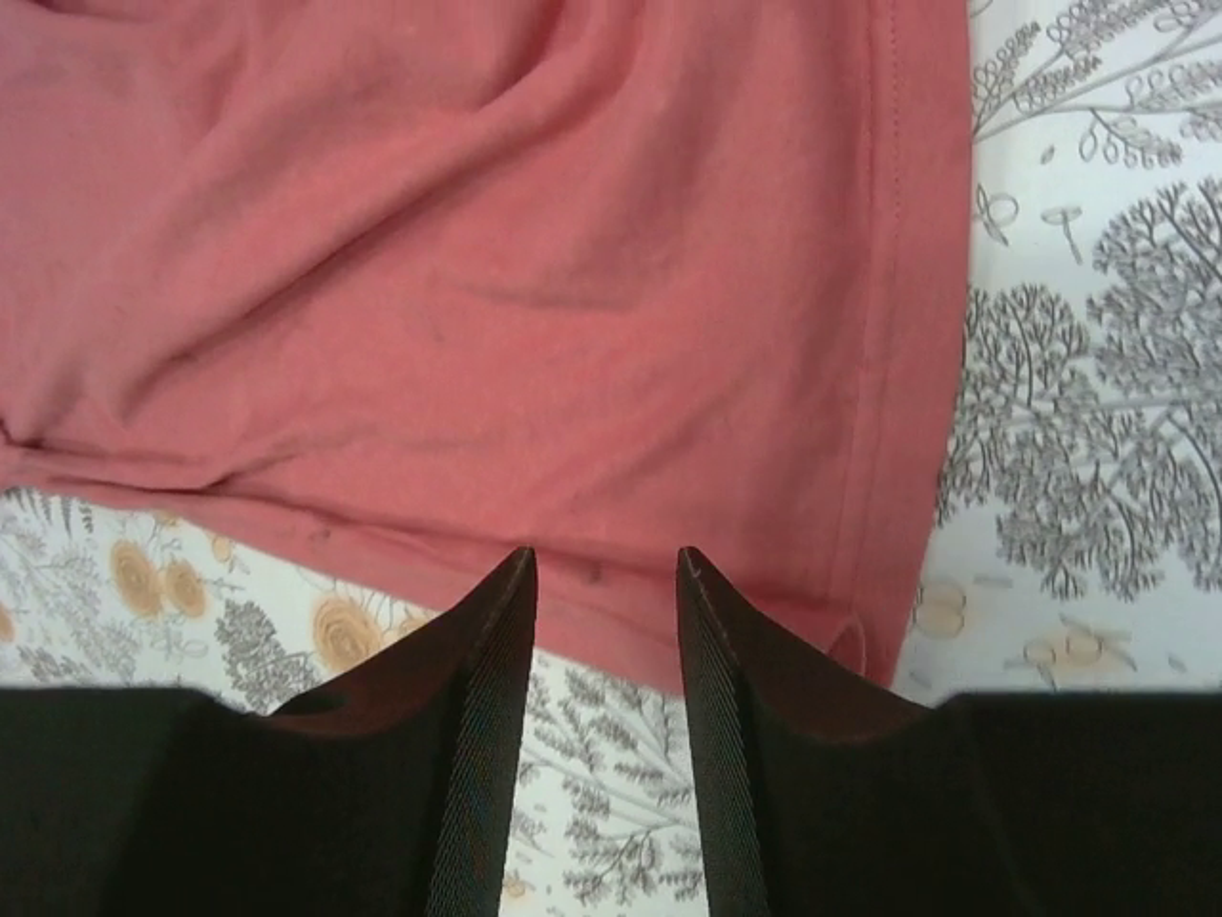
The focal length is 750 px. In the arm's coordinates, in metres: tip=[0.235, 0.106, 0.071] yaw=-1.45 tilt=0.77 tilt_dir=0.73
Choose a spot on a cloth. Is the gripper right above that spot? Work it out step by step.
Cloth: at (447, 285)
Going straight down, the gripper lands at: (713, 490)
Offset right in the picture ≈ -0.087 m
Offset up in the picture ≈ 0.051 m
Picture right, in the arm's axes = (cos(yaw), sin(yaw)) = (cos(-1.45), sin(-1.45)) = (0.121, -0.993)
Picture up, in the arm's axes = (-sin(yaw), cos(yaw)) = (0.993, 0.121)
Move = offset right × picture right + offset up × picture up = -0.087 × (0.121, -0.993) + 0.051 × (0.993, 0.121) = (0.040, 0.093) m
Target = tip + move = (0.235, 0.106) + (0.040, 0.093) = (0.275, 0.199) m
Distance to move = √(0.040² + 0.093²) = 0.101 m
Lined up (within 0.02 m)? 0.101 ≥ 0.02, so no
